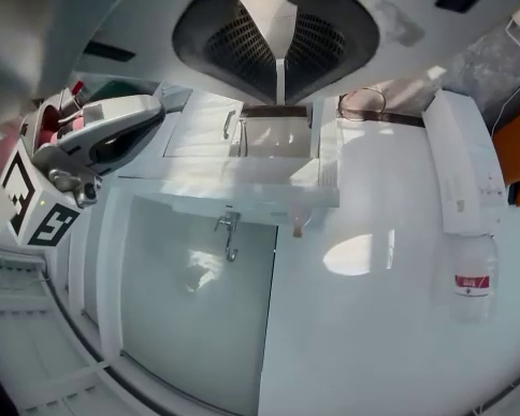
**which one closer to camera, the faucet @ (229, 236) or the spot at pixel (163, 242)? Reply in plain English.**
The faucet @ (229, 236) is nearer.

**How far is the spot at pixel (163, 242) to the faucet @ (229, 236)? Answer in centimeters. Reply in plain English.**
Roughly 75.0 cm.

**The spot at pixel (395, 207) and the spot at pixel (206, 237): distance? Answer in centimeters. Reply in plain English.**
I'd say 125.2 cm.

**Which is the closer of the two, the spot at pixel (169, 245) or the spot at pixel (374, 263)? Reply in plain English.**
The spot at pixel (374, 263) is closer.

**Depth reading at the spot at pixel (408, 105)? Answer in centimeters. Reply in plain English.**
About 67.8 cm.

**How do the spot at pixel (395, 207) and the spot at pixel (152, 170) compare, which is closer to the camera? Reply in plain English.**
The spot at pixel (152, 170) is in front.

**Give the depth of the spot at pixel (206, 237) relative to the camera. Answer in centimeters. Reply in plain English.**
Somewhere near 119.0 cm.

